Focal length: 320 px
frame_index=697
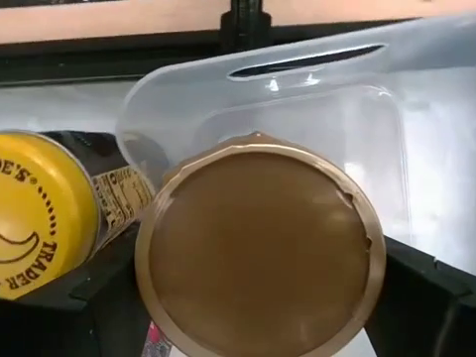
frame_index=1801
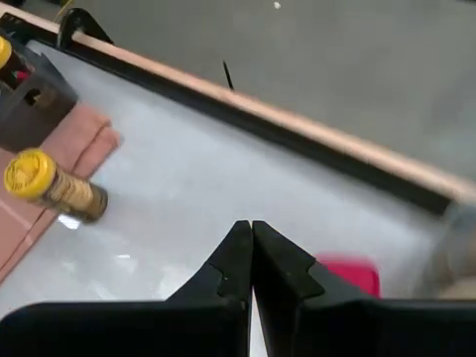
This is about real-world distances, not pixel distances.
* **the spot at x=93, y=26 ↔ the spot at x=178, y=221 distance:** 0.392 m
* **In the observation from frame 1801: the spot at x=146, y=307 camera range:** 0.035 m
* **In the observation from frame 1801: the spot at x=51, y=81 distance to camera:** 0.420 m
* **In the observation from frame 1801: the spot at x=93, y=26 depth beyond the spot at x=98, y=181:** 0.126 m
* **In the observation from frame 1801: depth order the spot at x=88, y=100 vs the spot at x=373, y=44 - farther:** The spot at x=373, y=44
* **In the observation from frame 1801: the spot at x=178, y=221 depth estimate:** 0.364 m
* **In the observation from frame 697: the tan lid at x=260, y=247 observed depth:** 0.078 m
